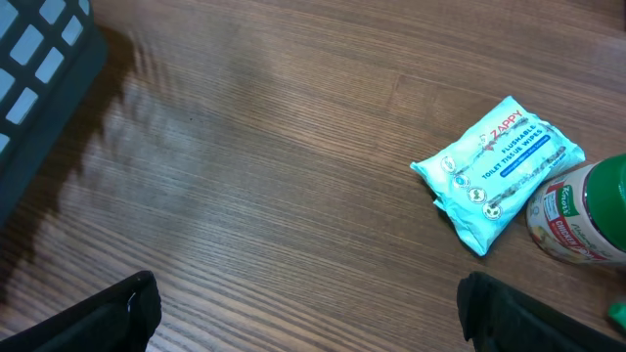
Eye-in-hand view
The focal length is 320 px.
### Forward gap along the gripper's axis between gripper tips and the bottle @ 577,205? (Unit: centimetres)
10.5 centimetres

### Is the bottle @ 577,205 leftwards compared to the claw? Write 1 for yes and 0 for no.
0

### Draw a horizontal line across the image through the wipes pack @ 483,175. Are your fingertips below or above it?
below

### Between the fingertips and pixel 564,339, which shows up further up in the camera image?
the fingertips

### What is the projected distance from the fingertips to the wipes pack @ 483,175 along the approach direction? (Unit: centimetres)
14.6 centimetres

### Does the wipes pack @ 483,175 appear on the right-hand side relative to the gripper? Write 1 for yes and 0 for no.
1

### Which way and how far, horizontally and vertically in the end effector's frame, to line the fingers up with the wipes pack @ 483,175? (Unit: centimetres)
13.0 centimetres right; 3.3 centimetres down

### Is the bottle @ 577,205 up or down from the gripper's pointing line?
down

